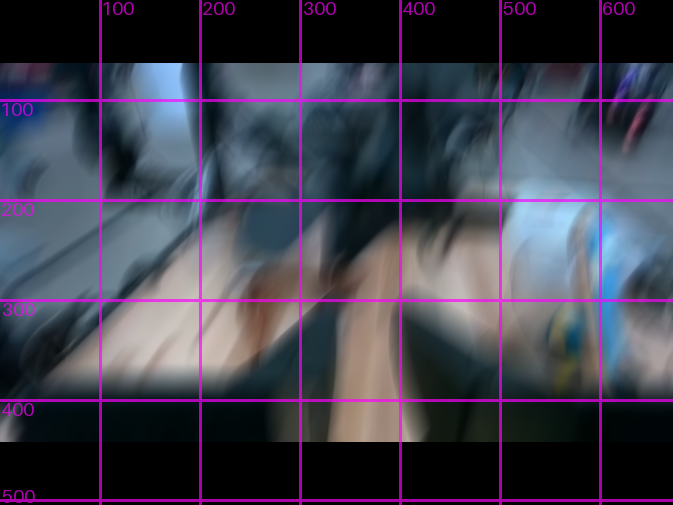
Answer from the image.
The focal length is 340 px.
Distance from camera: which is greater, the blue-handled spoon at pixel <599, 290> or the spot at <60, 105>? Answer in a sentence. Of the pair the blue-handled spoon at pixel <599, 290> and the spot at <60, 105>, the one farther out is the spot at <60, 105>.
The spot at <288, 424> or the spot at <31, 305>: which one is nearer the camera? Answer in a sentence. Between the spot at <288, 424> and the spot at <31, 305>, the one that comes first in depth is the spot at <288, 424>.
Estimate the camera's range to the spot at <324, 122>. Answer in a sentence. Measured from the camera, the spot at <324, 122> is 105.2 centimetres away.
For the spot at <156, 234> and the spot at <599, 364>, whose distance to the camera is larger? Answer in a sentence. In this photo, of the spot at <156, 234> and the spot at <599, 364>, the more distant one is the spot at <156, 234>.
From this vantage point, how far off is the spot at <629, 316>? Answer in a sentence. The image puts the spot at <629, 316> at a depth of 47.1 centimetres.
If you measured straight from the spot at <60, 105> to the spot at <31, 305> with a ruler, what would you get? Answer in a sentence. distance from the spot at <60, 105> to the spot at <31, 305> is roughly 340.0 centimetres
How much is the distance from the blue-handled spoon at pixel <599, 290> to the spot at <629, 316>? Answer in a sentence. The real-world distance between the blue-handled spoon at pixel <599, 290> and the spot at <629, 316> is approximately 16.7 centimetres.
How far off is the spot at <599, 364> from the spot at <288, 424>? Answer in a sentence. The spot at <599, 364> lies at a distance from the spot at <288, 424> of about 38.1 centimetres.
